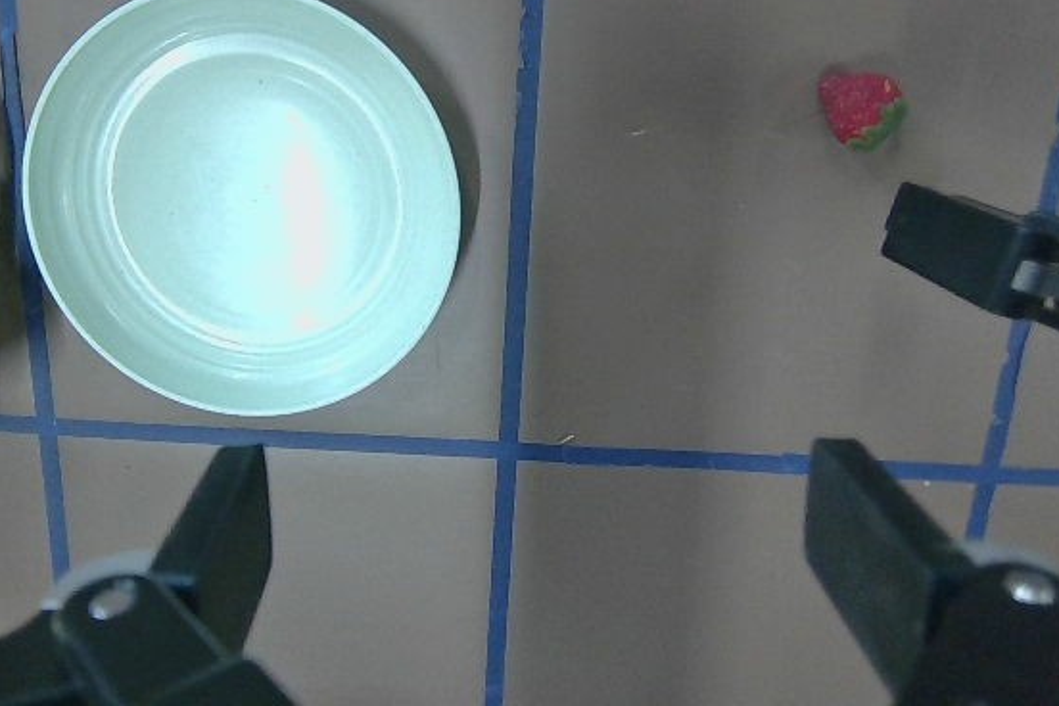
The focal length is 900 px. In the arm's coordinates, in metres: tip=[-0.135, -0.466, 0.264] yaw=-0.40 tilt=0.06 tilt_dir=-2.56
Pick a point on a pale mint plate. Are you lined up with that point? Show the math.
Pale mint plate: pixel (240, 202)
Going straight down, the gripper lands at: (528, 182)
Offset right in the image: about -0.133 m
Offset up in the image: about -0.007 m
Image right, in the arm's axes = (cos(yaw), sin(yaw)) = (cos(-0.40), sin(-0.40)) = (0.921, -0.389)
Image up, in the arm's axes = (-sin(yaw), cos(yaw)) = (0.389, 0.921)
Move = offset right * image right + offset up * image up = -0.133 * (0.921, -0.389) + (-0.007) * (0.389, 0.921) = (-0.125, 0.045) m
New position = tip + move = (-0.135, -0.466) + (-0.125, 0.045) = (-0.260, -0.421) m
Distance to move = sqrt((-0.125)^2 + 0.045^2) = 0.133 m
Lined up (within 0.02 m)? 0.133 >= 0.02, so no
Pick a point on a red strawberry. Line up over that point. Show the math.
Red strawberry: pixel (864, 102)
Going straight down, the gripper lands at: (528, 182)
Offset right in the image: about 0.138 m
Offset up in the image: about 0.038 m
Image right, in the arm's axes = (cos(yaw), sin(yaw)) = (cos(-0.40), sin(-0.40)) = (0.921, -0.389)
Image up, in the arm's axes = (-sin(yaw), cos(yaw)) = (0.389, 0.921)
Move = offset right * image right + offset up * image up = 0.138 * (0.921, -0.389) + 0.038 * (0.389, 0.921) = (0.142, -0.019) m
New position = tip + move = (-0.135, -0.466) + (0.142, -0.019) = (0.007, -0.485) m
Distance to move = sqrt(0.142^2 + (-0.019)^2) = 0.143 m
Lined up already (within 0.02 m)? 0.143 >= 0.02, so no
